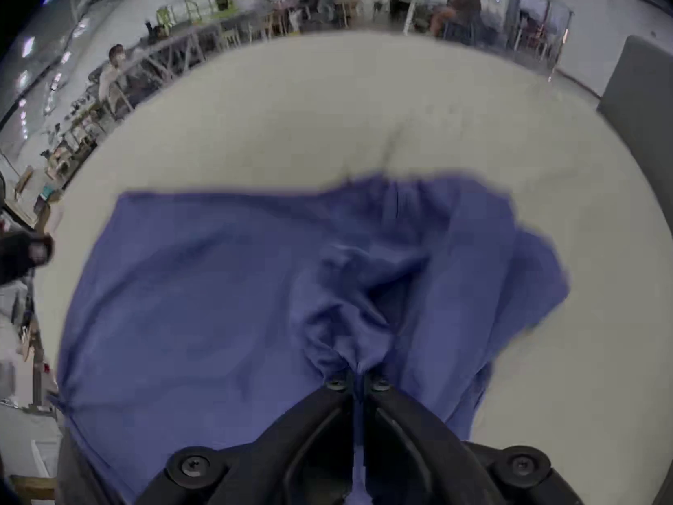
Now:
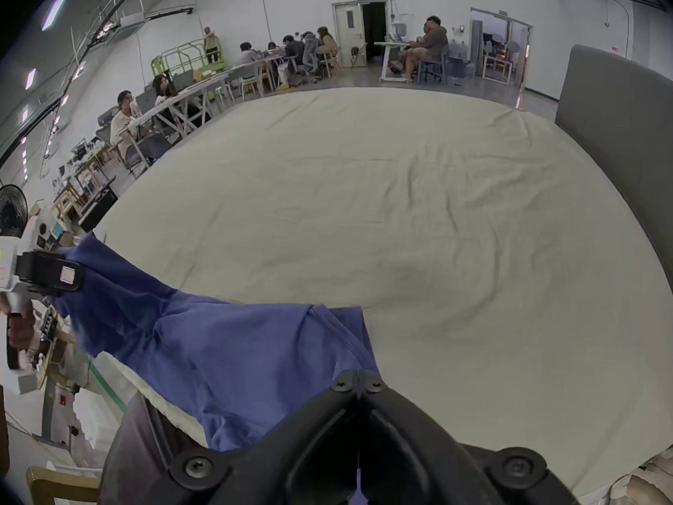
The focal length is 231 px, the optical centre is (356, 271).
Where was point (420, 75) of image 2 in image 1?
[446, 35]
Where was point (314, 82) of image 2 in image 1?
[329, 29]
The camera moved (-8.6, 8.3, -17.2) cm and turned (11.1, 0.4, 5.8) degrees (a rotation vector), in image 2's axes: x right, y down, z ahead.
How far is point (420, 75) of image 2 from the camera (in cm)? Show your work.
In image 1: (446, 35)
Lens distortion: too large to triangulate
Depth ≈ 303.0 cm
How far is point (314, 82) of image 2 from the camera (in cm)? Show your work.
In image 1: (329, 29)
Lens distortion: too large to triangulate
Depth ≈ 351.1 cm
